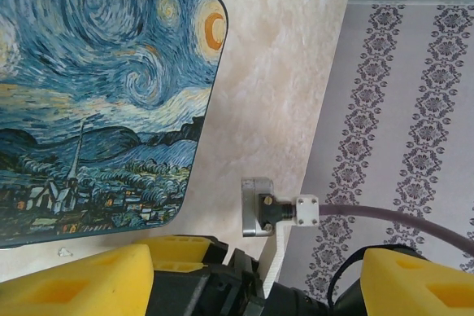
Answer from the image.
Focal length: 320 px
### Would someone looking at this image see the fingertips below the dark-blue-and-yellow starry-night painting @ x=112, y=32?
Yes

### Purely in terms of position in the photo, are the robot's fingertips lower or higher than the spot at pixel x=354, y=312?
Higher

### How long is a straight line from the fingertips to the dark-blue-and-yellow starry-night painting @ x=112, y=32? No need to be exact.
Roughly 10 centimetres

